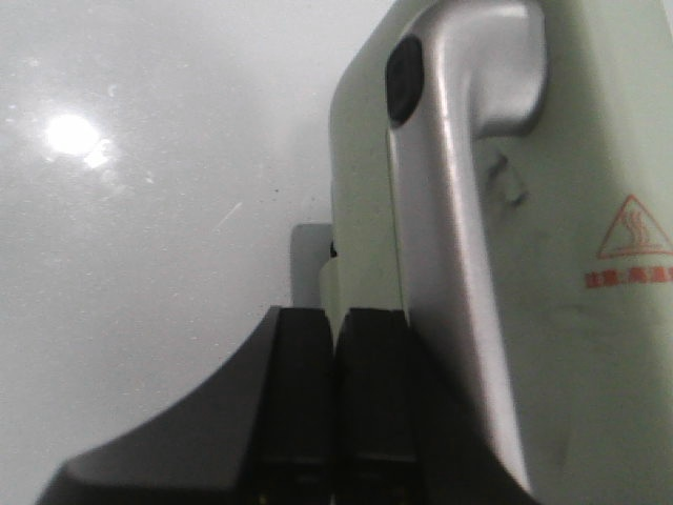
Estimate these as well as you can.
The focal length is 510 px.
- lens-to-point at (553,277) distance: 12.2 cm
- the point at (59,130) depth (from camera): 30.9 cm
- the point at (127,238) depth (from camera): 30.7 cm
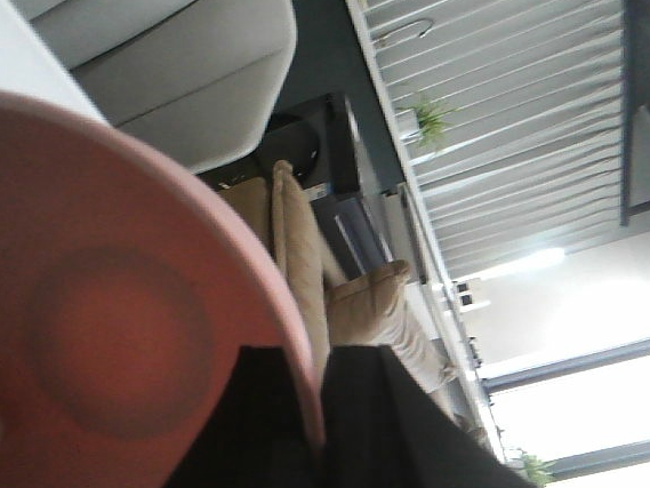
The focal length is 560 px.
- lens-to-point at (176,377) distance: 14.9 cm
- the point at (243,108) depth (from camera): 101.5 cm
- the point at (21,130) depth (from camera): 11.4 cm
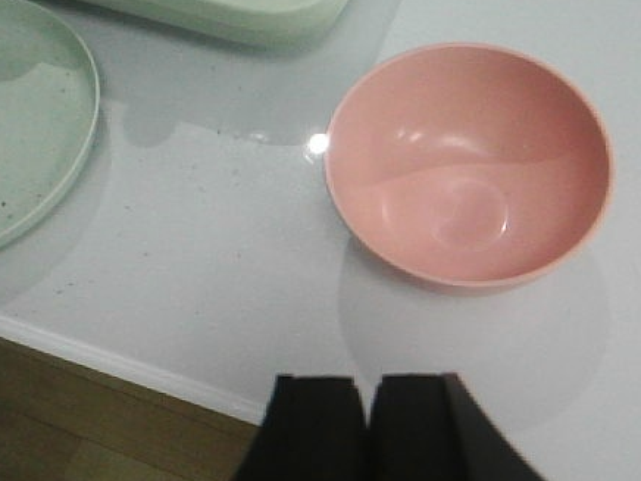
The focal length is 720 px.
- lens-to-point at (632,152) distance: 39.9 cm
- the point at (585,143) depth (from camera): 35.7 cm
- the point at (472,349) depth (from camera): 35.4 cm
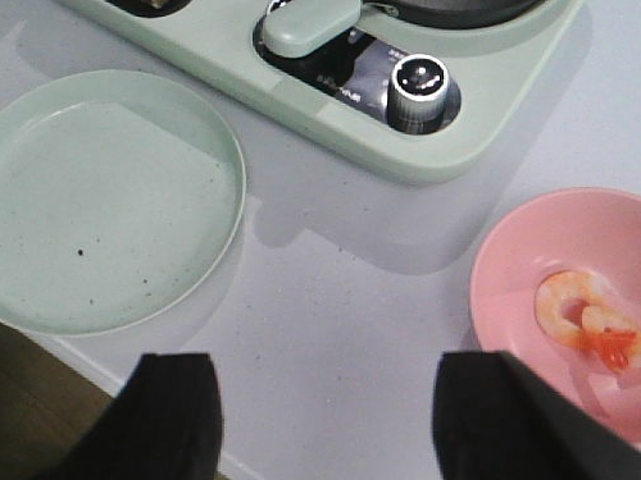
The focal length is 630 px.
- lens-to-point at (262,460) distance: 34.4 cm
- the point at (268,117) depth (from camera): 43.1 cm
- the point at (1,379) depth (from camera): 115.3 cm
